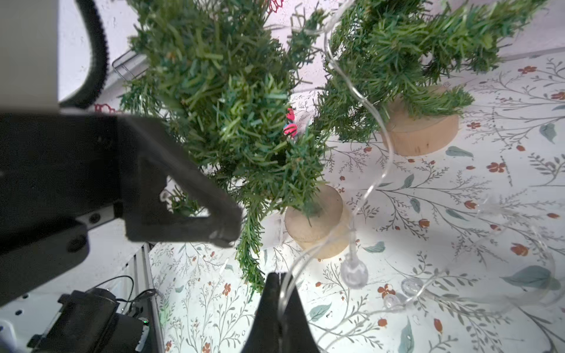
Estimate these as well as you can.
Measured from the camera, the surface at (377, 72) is 200 millimetres away.
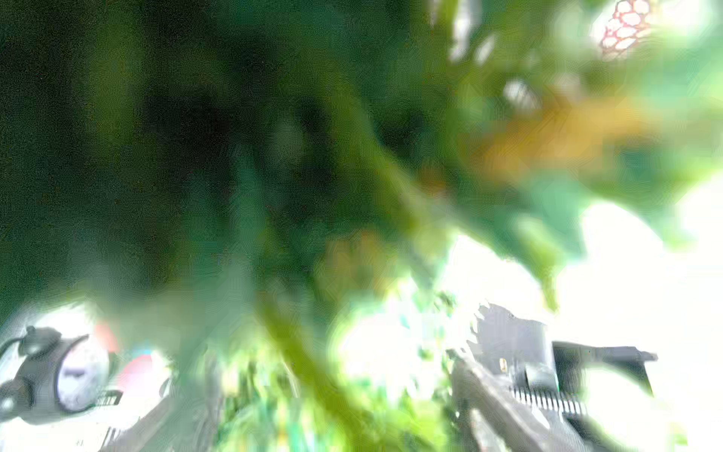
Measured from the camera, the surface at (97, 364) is 318 millimetres away.
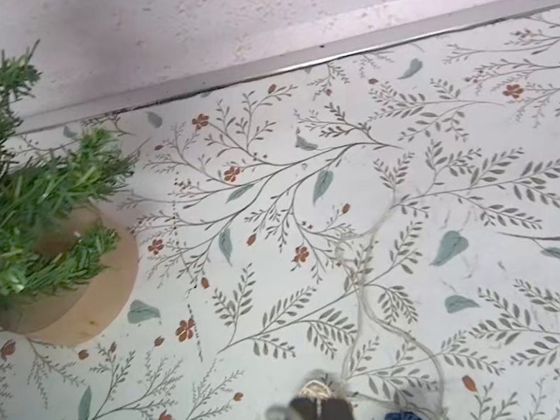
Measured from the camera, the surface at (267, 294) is 397 millimetres away.
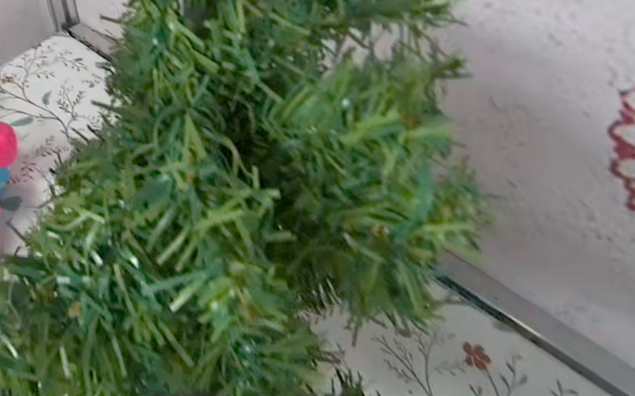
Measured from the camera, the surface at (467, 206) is 175 millimetres away.
